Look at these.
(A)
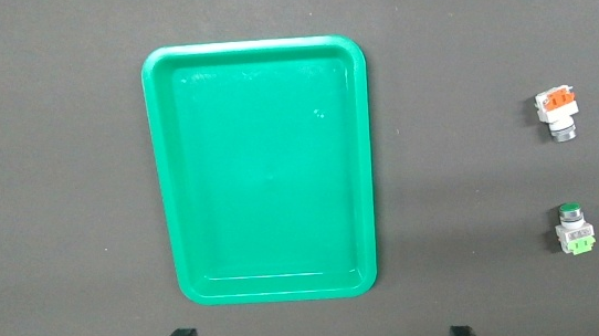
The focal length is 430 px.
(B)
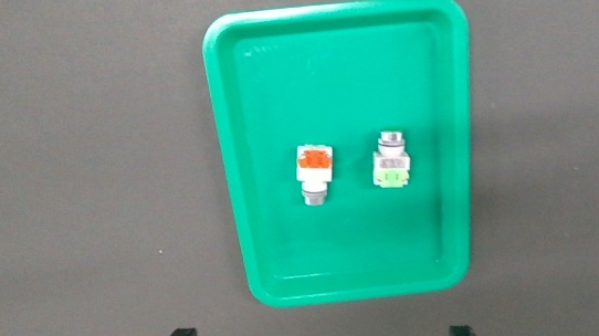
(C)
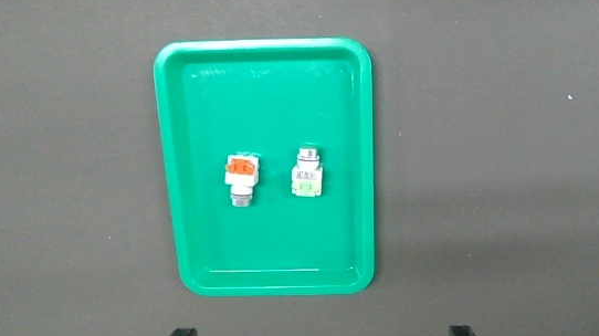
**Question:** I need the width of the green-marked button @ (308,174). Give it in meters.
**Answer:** 0.038 m

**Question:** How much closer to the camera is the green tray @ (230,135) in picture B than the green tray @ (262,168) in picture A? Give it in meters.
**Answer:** 0.107 m

